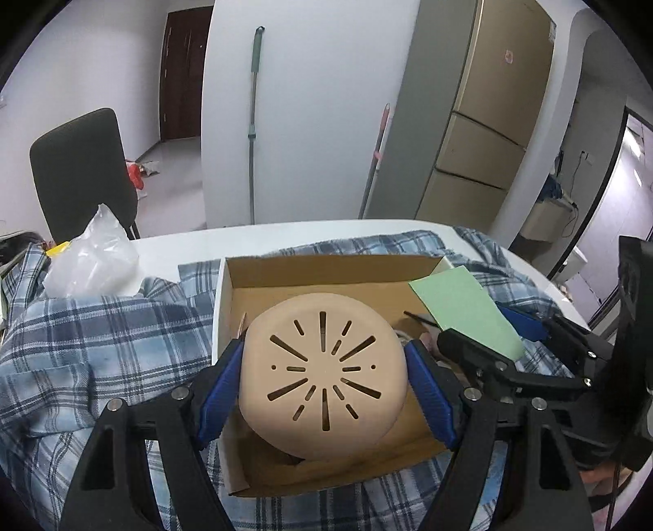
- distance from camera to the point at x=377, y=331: 114mm.
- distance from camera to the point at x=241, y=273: 220mm.
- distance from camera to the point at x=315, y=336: 112mm.
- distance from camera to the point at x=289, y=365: 103mm.
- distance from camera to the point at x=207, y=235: 298mm.
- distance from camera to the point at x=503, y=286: 272mm.
